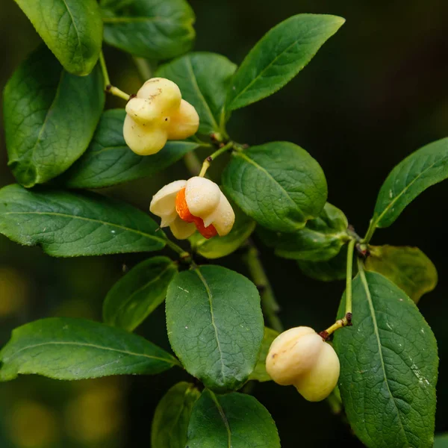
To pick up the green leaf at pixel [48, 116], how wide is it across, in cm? Just about 1.8 centimeters.
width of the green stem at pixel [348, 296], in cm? About 0.1 centimeters across.
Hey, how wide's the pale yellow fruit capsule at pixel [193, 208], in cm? Around 1.5 centimeters, I'd say.
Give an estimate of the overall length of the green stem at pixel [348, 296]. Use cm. around 1.8 centimeters
